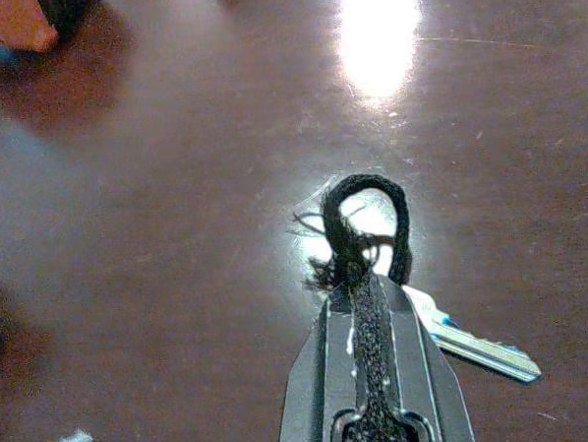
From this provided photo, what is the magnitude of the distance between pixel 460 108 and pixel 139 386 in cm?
13.8

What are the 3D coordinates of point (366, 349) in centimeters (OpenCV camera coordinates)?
(1.5, 2.6, 8.1)

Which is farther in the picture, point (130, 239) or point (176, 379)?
point (130, 239)

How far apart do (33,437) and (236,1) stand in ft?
0.69

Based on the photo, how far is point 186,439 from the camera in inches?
4.10

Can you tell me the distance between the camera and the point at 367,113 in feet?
0.49

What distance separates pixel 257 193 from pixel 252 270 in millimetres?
29

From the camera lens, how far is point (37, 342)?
0.416ft

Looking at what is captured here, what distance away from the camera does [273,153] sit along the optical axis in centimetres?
14.9

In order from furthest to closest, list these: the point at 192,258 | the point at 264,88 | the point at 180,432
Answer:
1. the point at 264,88
2. the point at 192,258
3. the point at 180,432

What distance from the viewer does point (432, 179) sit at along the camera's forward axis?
0.423 feet

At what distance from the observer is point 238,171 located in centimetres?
14.7

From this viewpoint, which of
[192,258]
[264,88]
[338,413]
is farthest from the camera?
[264,88]

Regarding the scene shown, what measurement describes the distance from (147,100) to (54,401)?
125 millimetres

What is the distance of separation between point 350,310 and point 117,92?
0.525ft

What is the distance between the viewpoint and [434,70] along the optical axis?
0.15 meters

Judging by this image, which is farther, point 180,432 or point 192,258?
point 192,258

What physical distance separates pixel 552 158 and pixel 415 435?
101 millimetres

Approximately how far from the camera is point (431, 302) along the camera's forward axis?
110 millimetres

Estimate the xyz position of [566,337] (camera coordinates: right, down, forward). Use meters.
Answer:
(0.069, 0.029, 0.099)

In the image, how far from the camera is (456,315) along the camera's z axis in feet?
0.35

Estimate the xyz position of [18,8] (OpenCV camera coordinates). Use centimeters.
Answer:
(-14.3, -11.0, 21.3)
